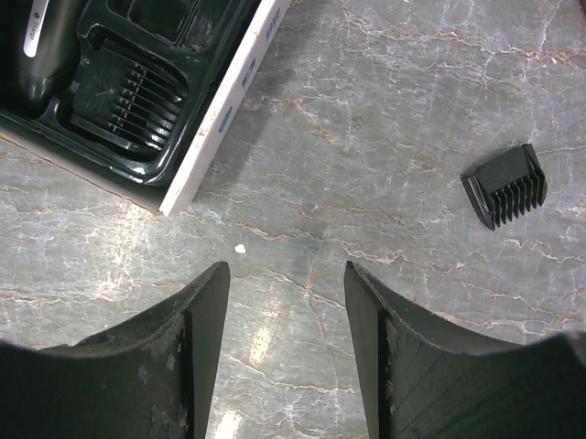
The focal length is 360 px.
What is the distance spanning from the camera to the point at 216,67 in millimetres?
175

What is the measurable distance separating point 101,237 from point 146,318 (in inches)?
7.03

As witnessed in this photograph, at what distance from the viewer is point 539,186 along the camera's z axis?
9.58 inches

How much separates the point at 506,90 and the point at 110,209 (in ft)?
0.914

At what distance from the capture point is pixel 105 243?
24.2cm

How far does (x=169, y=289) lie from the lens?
24.9 cm

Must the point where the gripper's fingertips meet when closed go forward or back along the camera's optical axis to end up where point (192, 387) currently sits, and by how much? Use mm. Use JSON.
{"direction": "back", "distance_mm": 55}

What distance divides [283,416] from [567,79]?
31.3cm

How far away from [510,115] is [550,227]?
0.087 metres

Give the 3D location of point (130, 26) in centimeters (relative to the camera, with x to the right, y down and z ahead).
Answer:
(-7.9, -9.5, 17.5)

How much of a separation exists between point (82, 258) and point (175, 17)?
6.51 inches

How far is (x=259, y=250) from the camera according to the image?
24.8cm

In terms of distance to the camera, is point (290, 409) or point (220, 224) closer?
point (220, 224)

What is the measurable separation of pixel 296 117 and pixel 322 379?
0.623 ft

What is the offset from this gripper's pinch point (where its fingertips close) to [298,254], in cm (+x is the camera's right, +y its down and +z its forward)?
(0.7, 0.3, 10.1)

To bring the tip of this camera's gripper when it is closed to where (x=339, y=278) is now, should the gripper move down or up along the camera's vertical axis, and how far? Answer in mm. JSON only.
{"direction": "down", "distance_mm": 21}

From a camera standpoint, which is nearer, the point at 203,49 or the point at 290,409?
the point at 203,49

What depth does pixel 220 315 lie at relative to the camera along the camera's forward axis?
131 millimetres

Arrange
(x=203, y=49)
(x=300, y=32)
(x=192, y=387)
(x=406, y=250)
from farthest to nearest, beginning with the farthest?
(x=406, y=250)
(x=300, y=32)
(x=203, y=49)
(x=192, y=387)

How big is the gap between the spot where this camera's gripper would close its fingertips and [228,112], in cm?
9.4

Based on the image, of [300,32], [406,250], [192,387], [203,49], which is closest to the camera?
[192,387]

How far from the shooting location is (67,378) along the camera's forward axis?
0.045 meters

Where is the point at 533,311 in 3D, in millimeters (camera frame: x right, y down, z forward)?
(182, 69, 267)

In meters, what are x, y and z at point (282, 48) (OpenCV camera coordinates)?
(-0.006, -0.110, 0.228)

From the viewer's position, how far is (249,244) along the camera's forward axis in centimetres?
24.7

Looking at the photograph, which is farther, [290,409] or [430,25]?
[290,409]

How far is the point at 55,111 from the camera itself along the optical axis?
17.8 cm
